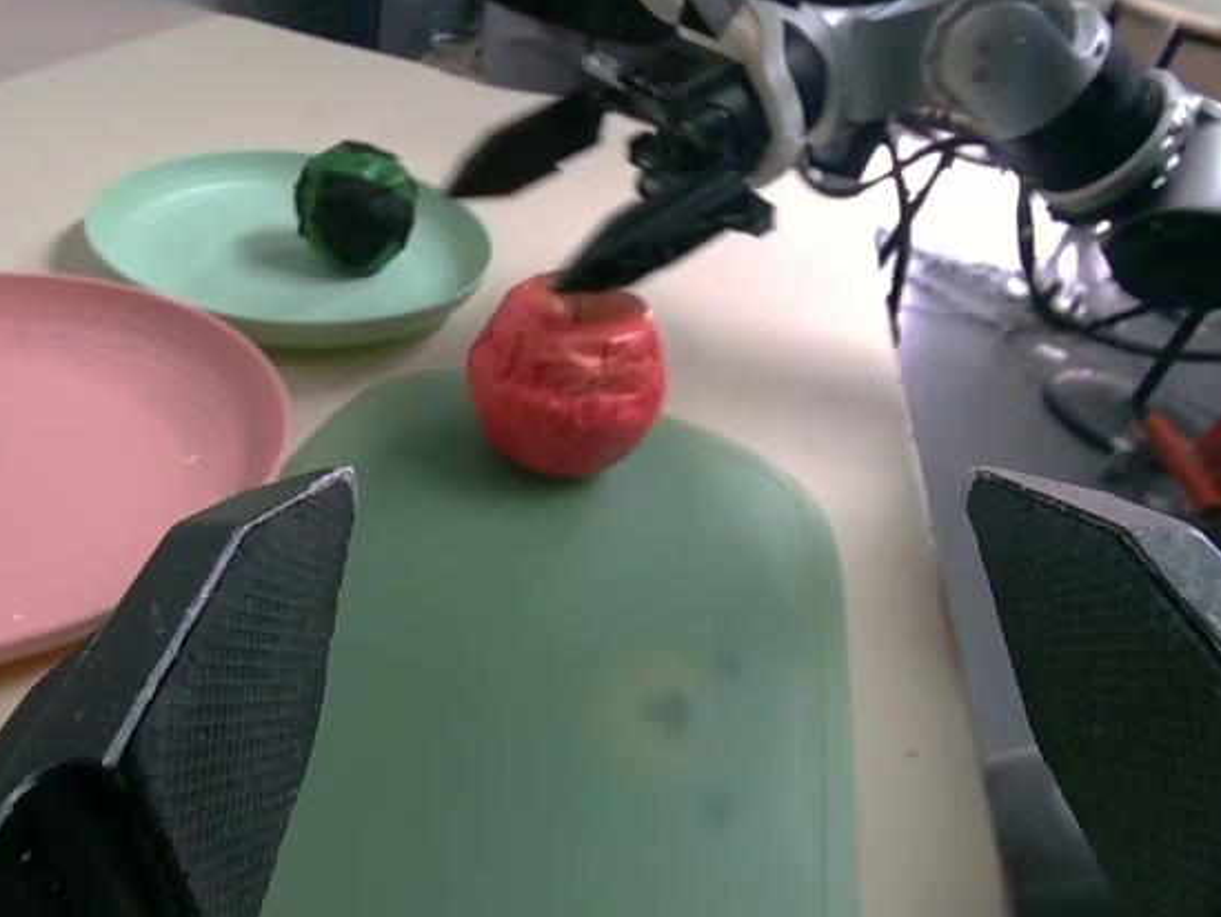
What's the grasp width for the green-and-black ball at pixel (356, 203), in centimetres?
5.9 cm

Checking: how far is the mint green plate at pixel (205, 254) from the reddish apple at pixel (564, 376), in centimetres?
22.3 cm

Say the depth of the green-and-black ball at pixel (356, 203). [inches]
16.2 in

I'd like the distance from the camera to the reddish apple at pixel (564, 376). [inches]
12.0 in

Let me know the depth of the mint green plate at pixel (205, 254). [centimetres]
42.3 cm

